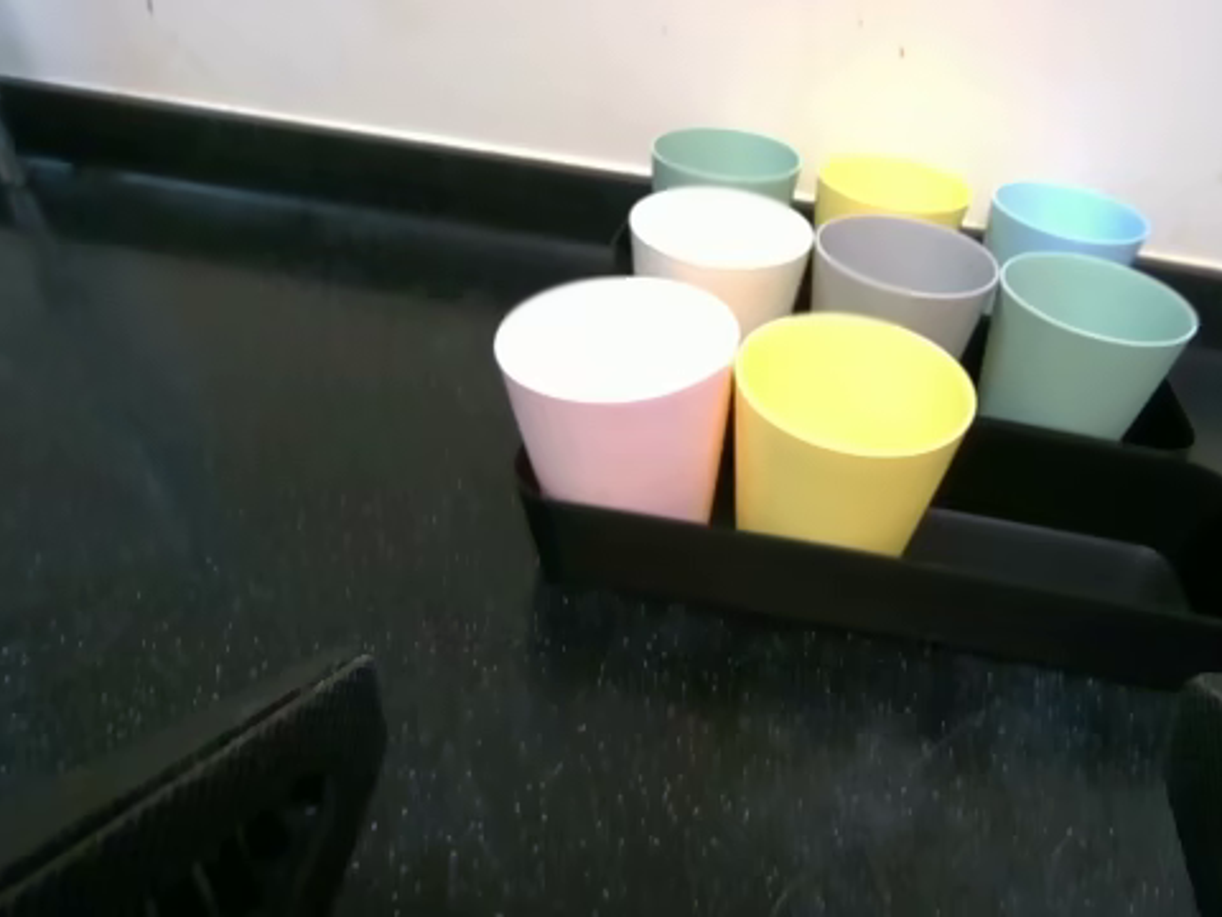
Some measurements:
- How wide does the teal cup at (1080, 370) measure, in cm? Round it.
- Approx. 7 cm
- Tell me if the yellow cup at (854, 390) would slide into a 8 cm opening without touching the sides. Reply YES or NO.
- YES
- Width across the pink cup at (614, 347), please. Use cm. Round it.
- Approx. 7 cm
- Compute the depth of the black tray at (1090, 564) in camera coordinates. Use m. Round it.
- Approx. 0.33 m
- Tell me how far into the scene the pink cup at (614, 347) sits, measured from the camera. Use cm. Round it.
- Approx. 29 cm
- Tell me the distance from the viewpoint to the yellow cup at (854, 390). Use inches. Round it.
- Approx. 12 in
